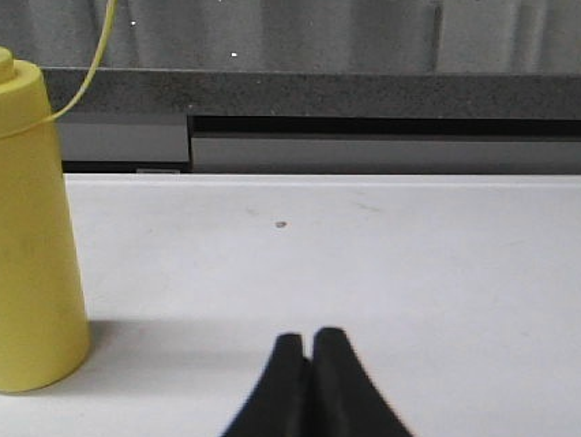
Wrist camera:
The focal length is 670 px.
- From where this photo was taken, how far away is the point at (448, 385)?
- Maybe 15 inches.
- Which is farther away in this picture, the point at (373, 301) or the point at (525, 109)?
- The point at (525, 109) is more distant.
- Which one is closer up, the point at (270, 79) or the point at (138, 417)?
- That's the point at (138, 417).
- Please give distance of the point at (373, 301) from the point at (448, 385).
- Best guess: 3 inches.
- What is the depth value of the point at (420, 385)?
- The depth is 15 inches.
- Depth estimate for the point at (431, 209), please.
- Roughly 21 inches.
- How far do you reckon the point at (420, 385) is from the point at (431, 209)?
- roughly 8 inches
